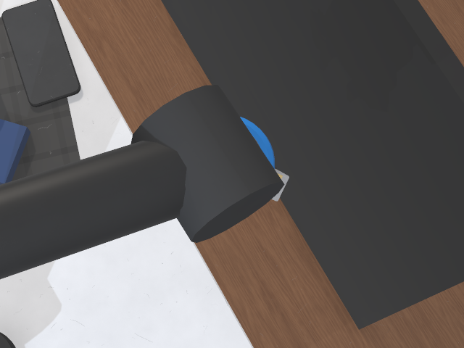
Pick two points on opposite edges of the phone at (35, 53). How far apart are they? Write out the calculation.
Actual size ≈ 7.3 cm
Opposite edges: (15, 60), (66, 43)
Size in pixels = √((66 − 15)² + (60 − 43)²) = 54 px
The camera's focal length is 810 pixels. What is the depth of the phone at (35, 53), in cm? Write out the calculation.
Distance from the camera = focal length × actual size / size in pixels = 810 × 7.3 / 54 = 109.5 cm
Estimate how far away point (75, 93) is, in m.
1.108
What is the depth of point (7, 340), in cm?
100.1
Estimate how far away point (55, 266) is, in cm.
105.1
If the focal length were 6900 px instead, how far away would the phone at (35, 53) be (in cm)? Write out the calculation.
Distance from the camera = focal length × actual size / size in pixels = 6900 × 7.3 / 54 = 932.8 cm
